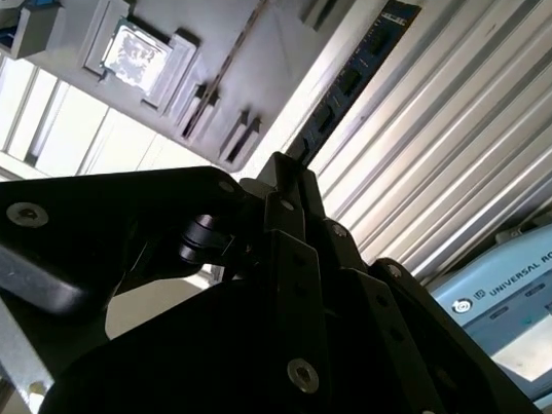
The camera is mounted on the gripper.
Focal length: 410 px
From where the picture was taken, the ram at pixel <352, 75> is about 15 cm away.
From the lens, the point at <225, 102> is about 29 cm away.
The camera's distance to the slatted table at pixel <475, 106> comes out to 30 cm.
